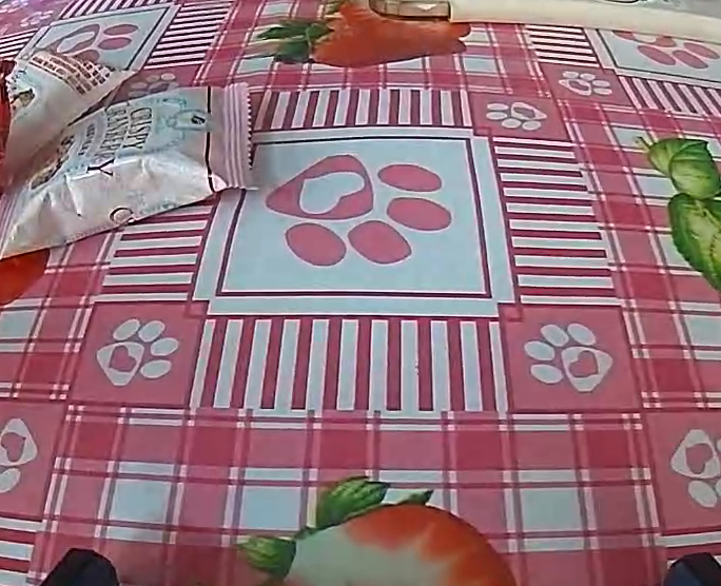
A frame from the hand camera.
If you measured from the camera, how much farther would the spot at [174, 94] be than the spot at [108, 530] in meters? 0.072m
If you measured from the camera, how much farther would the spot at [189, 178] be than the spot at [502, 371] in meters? 0.025m
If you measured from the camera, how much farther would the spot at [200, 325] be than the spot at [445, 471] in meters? 0.025m
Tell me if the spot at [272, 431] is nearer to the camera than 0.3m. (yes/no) yes
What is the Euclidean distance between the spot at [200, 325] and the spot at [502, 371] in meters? 0.069m
